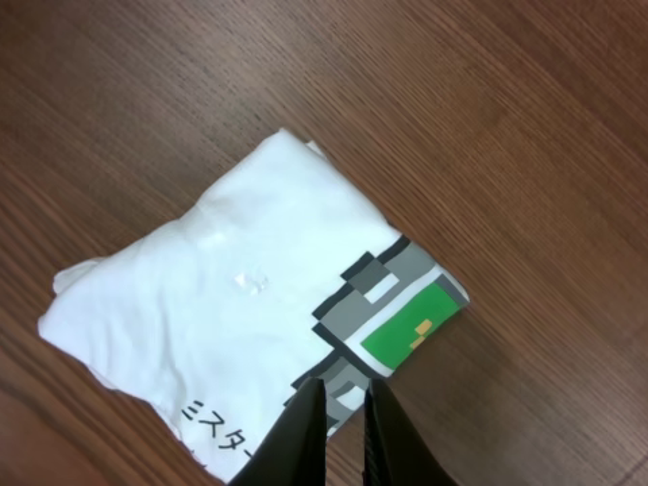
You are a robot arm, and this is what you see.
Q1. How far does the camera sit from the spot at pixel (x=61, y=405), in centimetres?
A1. 28.0 cm

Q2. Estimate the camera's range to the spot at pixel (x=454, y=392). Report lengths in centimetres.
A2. 27.3 cm

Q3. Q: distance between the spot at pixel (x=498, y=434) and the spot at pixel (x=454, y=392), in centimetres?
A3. 4.2 cm

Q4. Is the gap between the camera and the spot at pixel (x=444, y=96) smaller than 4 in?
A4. no

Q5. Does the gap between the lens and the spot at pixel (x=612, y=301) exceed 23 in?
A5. no

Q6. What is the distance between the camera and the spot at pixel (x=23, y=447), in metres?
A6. 0.284 m

